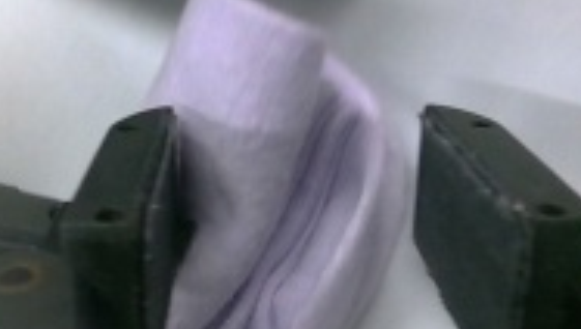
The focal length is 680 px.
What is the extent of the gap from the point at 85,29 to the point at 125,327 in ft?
0.440

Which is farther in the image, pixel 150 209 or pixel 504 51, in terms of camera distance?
pixel 504 51

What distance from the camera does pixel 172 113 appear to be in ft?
0.303

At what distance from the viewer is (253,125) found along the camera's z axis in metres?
0.088

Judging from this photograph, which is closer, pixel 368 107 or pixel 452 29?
pixel 368 107

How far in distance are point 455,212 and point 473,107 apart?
43mm

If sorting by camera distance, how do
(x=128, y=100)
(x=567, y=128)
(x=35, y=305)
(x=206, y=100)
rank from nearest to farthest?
(x=35, y=305)
(x=206, y=100)
(x=567, y=128)
(x=128, y=100)

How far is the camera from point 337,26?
0.144m

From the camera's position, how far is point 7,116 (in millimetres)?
187

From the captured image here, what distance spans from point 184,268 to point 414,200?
34 millimetres

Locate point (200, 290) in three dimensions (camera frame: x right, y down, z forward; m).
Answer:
(-0.013, 0.018, 0.097)

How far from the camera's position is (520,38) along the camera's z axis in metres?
0.124

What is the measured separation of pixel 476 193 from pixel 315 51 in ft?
0.087

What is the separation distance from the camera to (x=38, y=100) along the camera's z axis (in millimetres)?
183

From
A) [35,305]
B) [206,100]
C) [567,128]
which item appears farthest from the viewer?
[567,128]

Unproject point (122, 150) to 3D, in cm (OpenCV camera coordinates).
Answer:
(-2.1, -0.2, 8.2)

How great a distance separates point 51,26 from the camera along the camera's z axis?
194 mm

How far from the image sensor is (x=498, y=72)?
12.3 centimetres

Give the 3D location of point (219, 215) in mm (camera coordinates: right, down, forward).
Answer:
(-10, 7, 94)

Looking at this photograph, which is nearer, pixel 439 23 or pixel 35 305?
pixel 35 305

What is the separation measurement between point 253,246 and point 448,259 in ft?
0.088

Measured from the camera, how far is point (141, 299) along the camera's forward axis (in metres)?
0.069
